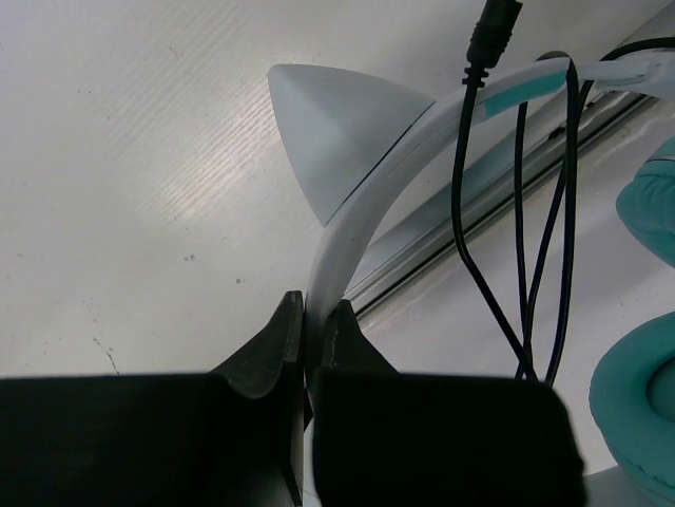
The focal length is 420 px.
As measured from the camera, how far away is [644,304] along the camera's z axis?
0.312m

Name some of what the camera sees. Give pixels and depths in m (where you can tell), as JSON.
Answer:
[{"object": "headband", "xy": [353, 201], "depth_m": 0.115}, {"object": "cable", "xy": [520, 264]}, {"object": "ear cups", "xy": [638, 396], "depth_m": 0.155}]

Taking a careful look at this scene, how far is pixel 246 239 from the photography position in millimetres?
307

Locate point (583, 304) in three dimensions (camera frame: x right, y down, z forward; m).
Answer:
(0.187, 0.036, 0.313)

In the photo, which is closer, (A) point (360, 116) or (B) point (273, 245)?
(A) point (360, 116)

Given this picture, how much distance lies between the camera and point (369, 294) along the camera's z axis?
0.320 metres

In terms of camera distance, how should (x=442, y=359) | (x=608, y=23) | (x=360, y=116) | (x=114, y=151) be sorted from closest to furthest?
(x=360, y=116) < (x=608, y=23) < (x=114, y=151) < (x=442, y=359)

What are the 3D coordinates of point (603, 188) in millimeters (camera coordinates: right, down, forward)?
(181, -47, 279)

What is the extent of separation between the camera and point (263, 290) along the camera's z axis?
0.323 m

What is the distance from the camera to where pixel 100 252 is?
0.313 metres

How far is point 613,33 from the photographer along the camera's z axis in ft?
0.820

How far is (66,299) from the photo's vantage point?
32.9 centimetres

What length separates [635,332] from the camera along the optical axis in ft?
0.550

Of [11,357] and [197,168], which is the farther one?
[11,357]

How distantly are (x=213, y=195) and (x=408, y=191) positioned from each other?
5.44 inches

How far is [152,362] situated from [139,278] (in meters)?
0.080

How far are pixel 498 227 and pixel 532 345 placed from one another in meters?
0.106

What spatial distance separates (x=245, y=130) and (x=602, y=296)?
11.32 inches
